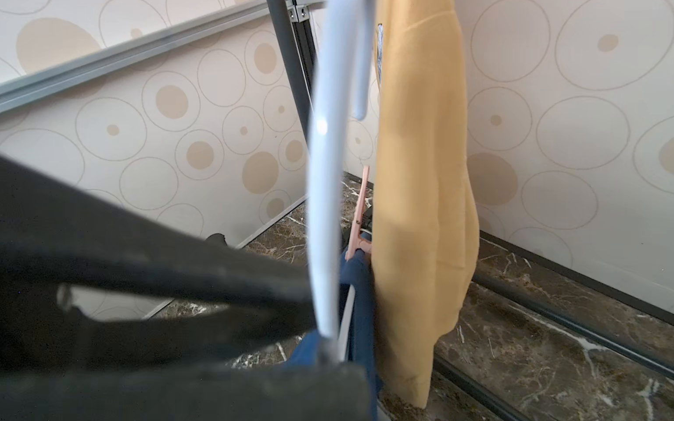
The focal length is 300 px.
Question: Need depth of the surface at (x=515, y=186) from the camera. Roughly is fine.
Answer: about 53 centimeters

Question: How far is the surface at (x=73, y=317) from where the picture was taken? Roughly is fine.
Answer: about 7 centimeters

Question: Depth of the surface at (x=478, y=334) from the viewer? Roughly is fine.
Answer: about 46 centimeters

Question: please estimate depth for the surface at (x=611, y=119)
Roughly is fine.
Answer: about 39 centimeters

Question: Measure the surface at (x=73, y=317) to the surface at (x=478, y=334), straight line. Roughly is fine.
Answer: about 50 centimeters

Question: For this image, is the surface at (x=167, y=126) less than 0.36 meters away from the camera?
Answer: no

